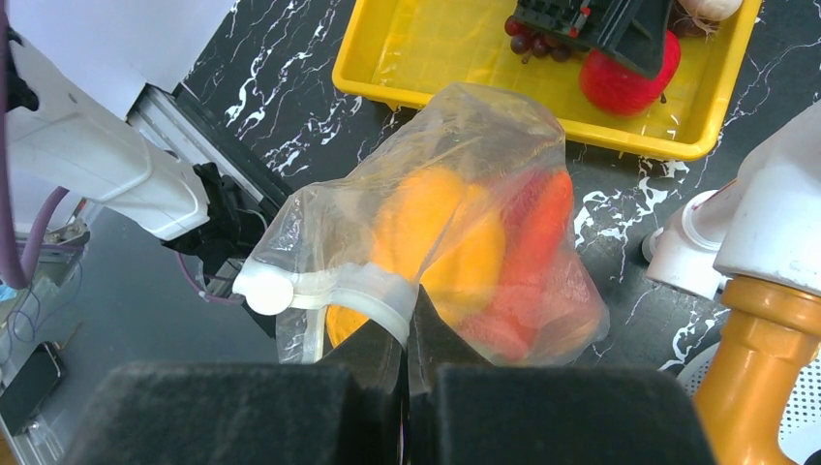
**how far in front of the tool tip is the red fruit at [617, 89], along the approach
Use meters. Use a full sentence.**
Projected onto the approach axis, the distance from the fingertips to the red fruit at [617, 89] comes to 0.244 meters.

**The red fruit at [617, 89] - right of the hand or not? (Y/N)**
Y

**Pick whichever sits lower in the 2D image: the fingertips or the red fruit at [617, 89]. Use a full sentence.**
The fingertips are lower in the 2D image.

